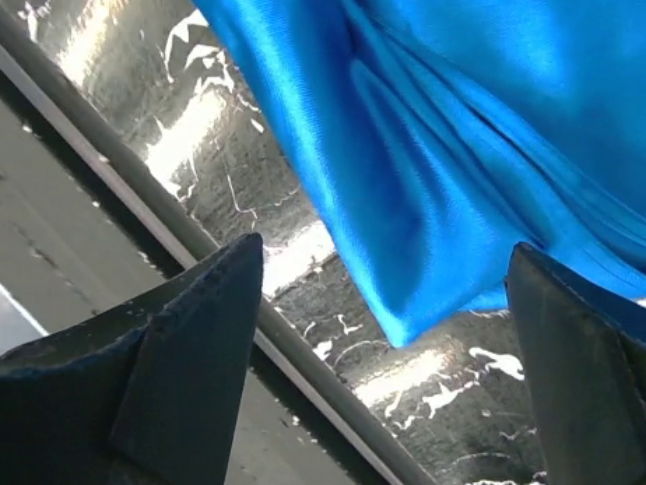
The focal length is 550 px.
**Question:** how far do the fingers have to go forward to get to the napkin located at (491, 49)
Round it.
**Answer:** 0.05m

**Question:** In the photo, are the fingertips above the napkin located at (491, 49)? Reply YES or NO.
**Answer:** NO

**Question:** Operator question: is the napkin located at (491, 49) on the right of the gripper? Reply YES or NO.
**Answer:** YES

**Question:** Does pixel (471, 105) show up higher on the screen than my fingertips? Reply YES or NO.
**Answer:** YES

